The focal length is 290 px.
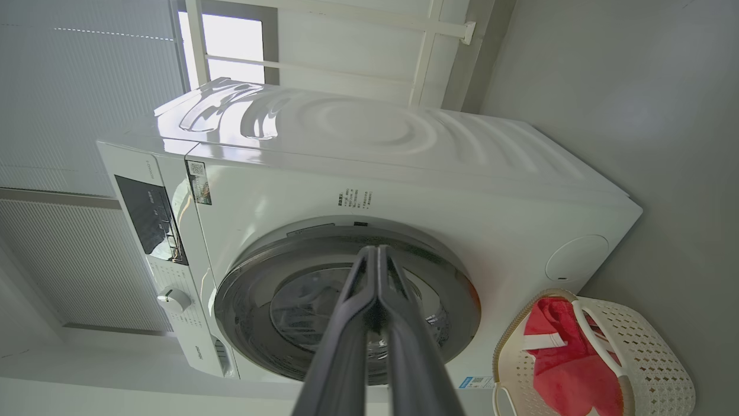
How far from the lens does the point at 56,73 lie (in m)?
1.200

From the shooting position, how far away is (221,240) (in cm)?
45.2

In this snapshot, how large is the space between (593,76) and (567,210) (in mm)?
345

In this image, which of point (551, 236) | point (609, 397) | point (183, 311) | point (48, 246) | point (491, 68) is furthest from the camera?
point (48, 246)

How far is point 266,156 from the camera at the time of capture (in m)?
0.404

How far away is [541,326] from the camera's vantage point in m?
0.482

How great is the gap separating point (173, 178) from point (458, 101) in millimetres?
982

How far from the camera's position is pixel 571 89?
0.630m

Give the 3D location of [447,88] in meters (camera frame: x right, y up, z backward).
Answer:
(0.312, 0.484, -1.169)

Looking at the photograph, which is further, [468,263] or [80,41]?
[80,41]

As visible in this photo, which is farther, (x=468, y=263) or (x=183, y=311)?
(x=183, y=311)

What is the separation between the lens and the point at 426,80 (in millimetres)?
1158

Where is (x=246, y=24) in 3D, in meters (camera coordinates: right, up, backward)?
(-0.462, 0.688, -1.055)

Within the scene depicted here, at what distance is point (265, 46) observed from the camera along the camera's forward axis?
109.8cm

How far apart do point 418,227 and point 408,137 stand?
7.30 inches

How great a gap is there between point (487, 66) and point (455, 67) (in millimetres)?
166

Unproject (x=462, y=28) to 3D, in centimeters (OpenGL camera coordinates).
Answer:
(31.4, 61.6, -98.3)

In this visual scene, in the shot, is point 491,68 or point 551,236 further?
point 491,68

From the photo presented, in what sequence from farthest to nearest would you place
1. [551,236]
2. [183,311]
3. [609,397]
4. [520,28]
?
1. [520,28]
2. [183,311]
3. [551,236]
4. [609,397]

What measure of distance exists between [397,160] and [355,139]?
0.092 meters

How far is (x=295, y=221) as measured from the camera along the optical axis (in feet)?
1.401

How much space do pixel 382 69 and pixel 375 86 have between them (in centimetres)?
6.7

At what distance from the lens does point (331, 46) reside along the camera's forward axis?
1084mm
